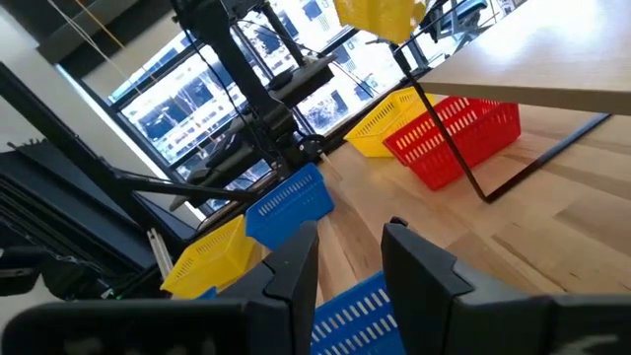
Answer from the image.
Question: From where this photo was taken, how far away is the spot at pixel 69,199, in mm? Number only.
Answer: 2375

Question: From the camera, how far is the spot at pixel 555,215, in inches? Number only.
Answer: 10.9

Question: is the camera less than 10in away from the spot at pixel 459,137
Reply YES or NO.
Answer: NO.

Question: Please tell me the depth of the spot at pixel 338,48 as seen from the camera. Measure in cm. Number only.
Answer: 337.2

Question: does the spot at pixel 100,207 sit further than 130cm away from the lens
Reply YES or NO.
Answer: YES.

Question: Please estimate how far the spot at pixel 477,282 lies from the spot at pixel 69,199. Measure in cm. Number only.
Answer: 300.5

